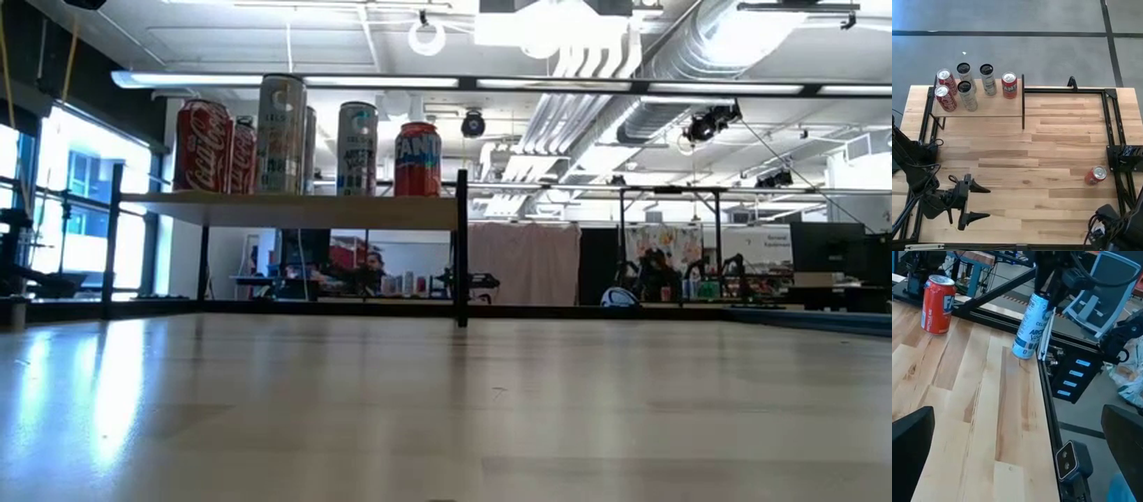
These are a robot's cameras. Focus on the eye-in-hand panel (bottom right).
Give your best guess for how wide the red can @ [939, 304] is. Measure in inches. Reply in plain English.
About 2.6 inches.
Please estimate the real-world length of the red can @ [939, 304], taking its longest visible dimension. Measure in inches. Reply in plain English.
5.2 inches or so.
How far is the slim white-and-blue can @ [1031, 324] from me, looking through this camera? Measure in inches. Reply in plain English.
Its depth is about 20.4 inches.
